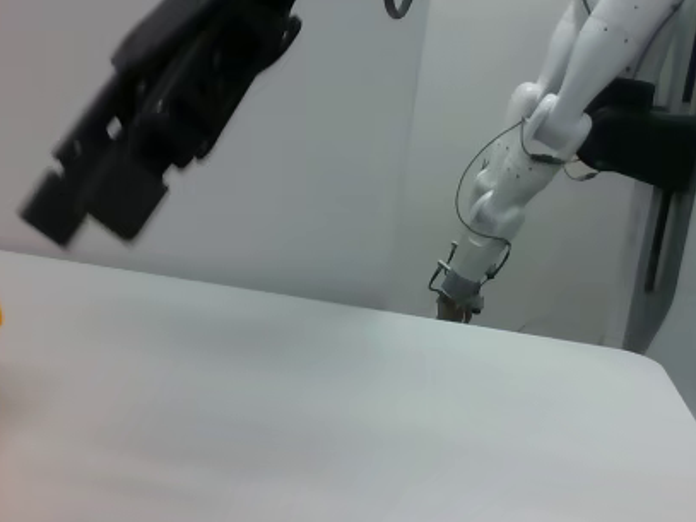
* **the white humanoid at <599, 69> distance from viewpoint (centimetres):** 180.5
* **the spot at pixel <491, 389> distance from viewpoint (centimetres):** 64.2
* **the spot at pixel <144, 382> distance from viewpoint (centimetres):** 58.0
* **the spot at pixel <134, 397> distance from viewpoint (centimetres):** 55.6
* **the spot at pixel <568, 454> distance from viewpoint (centimetres):** 56.2
